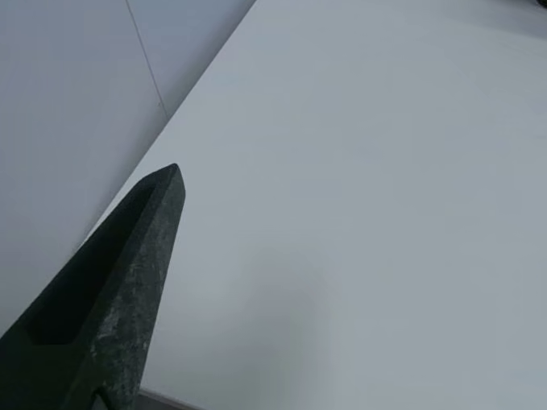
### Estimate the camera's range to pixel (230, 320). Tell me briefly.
About 319 millimeters.

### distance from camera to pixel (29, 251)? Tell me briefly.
Approximately 326 millimeters.

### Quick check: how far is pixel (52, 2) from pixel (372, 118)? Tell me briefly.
Straight line: 230 millimeters.

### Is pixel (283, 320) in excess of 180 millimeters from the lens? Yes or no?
yes

